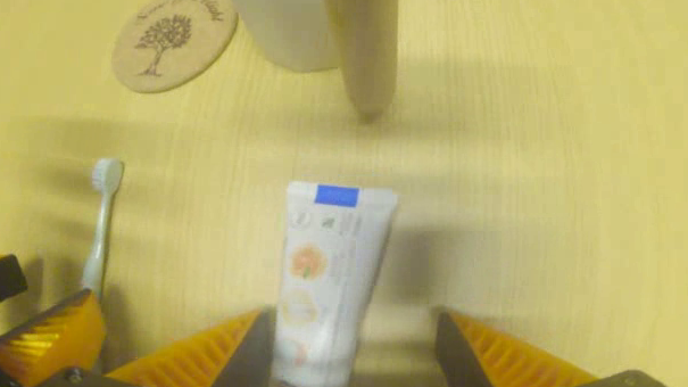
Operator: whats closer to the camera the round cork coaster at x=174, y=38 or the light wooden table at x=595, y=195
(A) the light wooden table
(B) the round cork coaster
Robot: (A)
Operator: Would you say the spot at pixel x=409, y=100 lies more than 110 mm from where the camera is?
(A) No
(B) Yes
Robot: (B)
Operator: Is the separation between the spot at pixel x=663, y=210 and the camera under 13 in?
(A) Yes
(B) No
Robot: (A)
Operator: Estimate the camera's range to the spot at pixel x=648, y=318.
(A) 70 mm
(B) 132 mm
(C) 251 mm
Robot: (B)
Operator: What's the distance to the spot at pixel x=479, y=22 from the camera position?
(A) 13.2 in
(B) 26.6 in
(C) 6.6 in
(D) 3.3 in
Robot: (C)
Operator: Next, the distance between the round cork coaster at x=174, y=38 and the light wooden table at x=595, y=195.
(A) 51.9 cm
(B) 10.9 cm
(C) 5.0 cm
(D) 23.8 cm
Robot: (D)
